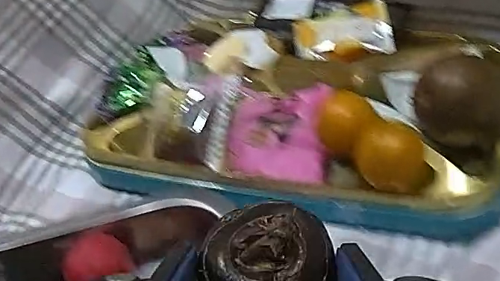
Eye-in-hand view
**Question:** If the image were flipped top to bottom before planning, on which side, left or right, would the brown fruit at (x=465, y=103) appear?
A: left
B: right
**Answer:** B

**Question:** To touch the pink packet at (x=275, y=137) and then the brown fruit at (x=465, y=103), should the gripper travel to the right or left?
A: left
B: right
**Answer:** B

